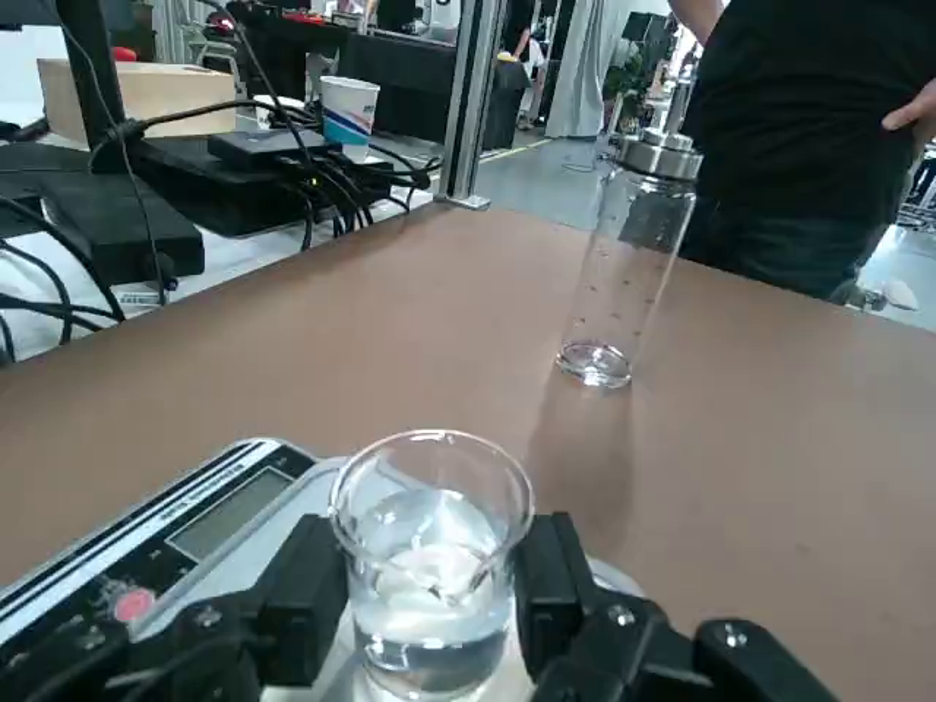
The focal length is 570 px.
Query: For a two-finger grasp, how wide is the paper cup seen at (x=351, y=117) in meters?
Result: approximately 0.056 m
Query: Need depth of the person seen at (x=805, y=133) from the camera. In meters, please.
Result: approximately 0.748 m
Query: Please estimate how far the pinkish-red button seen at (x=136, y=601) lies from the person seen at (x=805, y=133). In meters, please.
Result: approximately 0.876 m
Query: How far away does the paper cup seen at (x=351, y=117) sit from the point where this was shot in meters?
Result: approximately 0.671 m
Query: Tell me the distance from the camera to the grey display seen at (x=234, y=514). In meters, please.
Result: approximately 0.233 m
